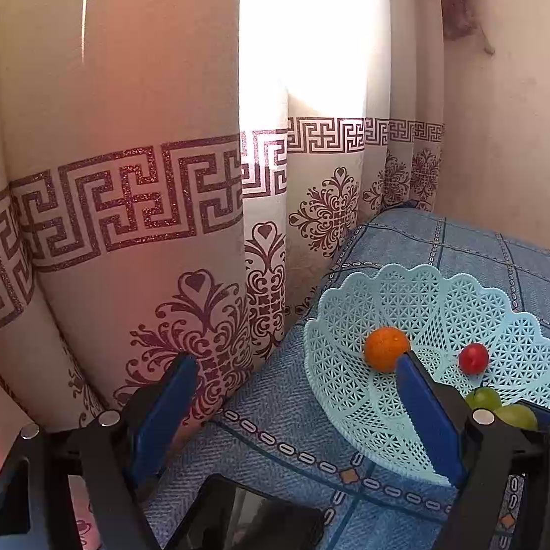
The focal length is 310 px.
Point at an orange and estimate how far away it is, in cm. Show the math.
Location: (386, 344)
Opposite edges: (371, 366), (398, 329)
Size in pixels = sqrt((398 - 371)**2 + (366 - 329)**2) = 46 px
Real size ~ 3.7 cm
Distance from the camera = focal length * real size / size in pixels = 310 * 3.7 / 46 = 24.9 cm
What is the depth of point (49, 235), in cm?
10.9
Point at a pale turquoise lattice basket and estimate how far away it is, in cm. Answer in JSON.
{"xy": [444, 314], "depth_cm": 27.3}
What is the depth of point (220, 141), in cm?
13.5
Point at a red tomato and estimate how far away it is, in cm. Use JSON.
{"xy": [472, 359], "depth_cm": 22.4}
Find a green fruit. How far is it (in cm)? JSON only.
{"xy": [516, 415], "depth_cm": 12.0}
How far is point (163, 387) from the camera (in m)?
0.087
